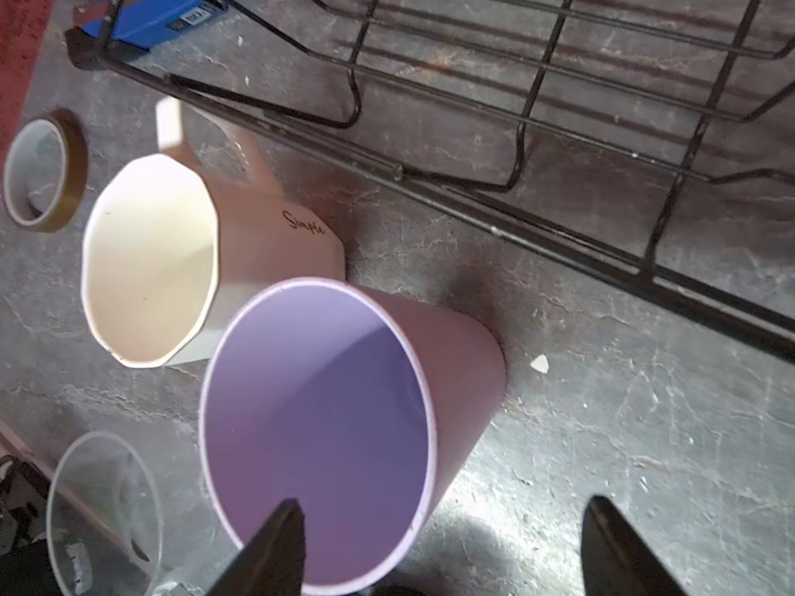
[INFO] fingers to the lilac tumbler seen at 323,430 forward along the approach axis: 0.09 m
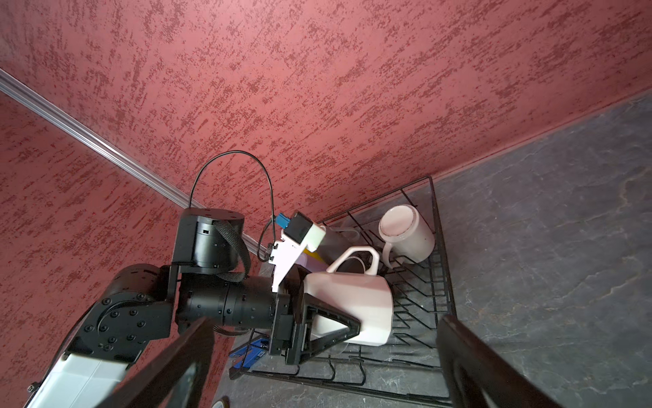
[INFO] fingers to the white faceted mug seen at 352,296 forward along the approach axis: 0.14 m
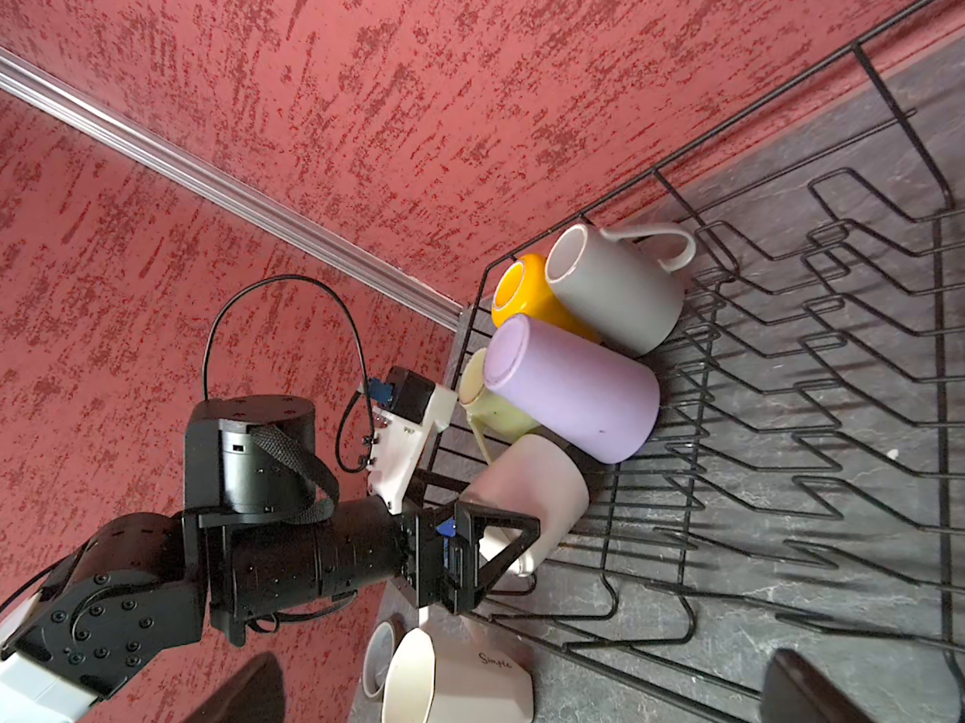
[INFO] fingers to the yellow mug seen at 522,292 forward along the approach axis: 0.41 m
